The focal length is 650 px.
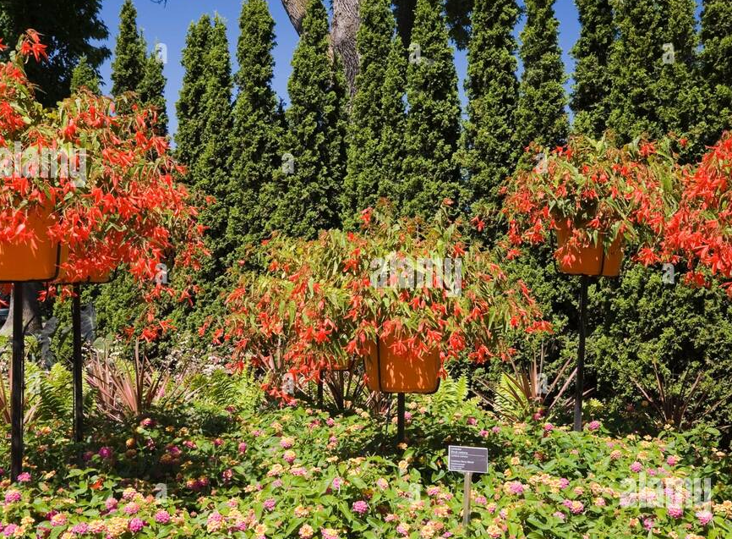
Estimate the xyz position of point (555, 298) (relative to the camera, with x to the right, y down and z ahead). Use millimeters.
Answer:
(1820, 275, 6107)

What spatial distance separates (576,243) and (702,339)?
6.02 feet

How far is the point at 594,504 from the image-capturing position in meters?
3.07

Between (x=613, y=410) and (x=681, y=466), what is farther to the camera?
(x=613, y=410)

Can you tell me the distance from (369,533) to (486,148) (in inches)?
188

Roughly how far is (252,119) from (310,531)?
276 inches

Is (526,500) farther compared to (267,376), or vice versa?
(267,376)

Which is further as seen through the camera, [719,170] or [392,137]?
[392,137]

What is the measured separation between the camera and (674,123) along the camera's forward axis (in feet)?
18.4

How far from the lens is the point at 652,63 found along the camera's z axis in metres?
5.85

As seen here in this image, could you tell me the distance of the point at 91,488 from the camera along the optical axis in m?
3.32

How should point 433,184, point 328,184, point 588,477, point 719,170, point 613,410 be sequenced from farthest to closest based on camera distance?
1. point 328,184
2. point 433,184
3. point 613,410
4. point 588,477
5. point 719,170

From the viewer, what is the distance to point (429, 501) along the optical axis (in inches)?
122

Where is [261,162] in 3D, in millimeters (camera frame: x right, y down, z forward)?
(-1343, -1374, 8730)

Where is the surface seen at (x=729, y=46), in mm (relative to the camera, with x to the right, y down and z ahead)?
(3035, -1862, 5355)

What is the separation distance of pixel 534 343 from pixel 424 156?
2.52 meters

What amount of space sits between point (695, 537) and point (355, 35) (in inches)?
290

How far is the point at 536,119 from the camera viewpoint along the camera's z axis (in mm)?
6419

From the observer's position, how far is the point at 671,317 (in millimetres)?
5425

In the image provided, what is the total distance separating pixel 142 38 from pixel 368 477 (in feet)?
30.6

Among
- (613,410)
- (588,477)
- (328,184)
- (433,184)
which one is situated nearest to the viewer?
(588,477)

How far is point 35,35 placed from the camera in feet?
10.4

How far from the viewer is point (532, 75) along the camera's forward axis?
6.49m
